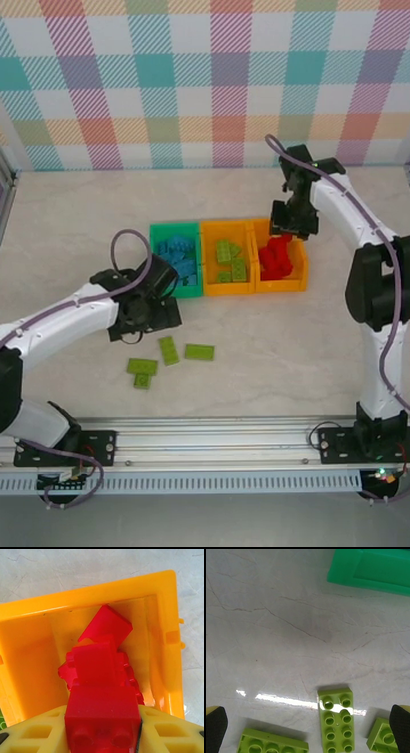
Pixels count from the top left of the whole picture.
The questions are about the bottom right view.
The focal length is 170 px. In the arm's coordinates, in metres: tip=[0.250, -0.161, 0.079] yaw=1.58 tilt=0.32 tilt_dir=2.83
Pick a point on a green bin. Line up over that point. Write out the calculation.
Green bin: pixel (385, 570)
Going straight down, the gripper lands at: (300, 678)
Error right in the image ≈ 0.053 m
Error up in the image ≈ 0.084 m
Image right, in the arm's axes = (cos(yaw), sin(yaw)) = (cos(1.58), sin(1.58)) = (-0.009, 1.000)
Image up, in the arm's axes = (-sin(yaw), cos(yaw)) = (-1.000, -0.009)
Move = error right × image right + error up × image up = 0.053 × (-0.009, 1.000) + 0.084 × (-1.000, -0.009) = (-0.084, 0.052) m
New position = tip + move = (0.250, -0.161) + (-0.084, 0.052) = (0.166, -0.109) m
Length of the move = √((-0.084)² + 0.052²) = 0.099 m
Lined up before moving (within 0.02 m)? 0.099 ≥ 0.02, so no
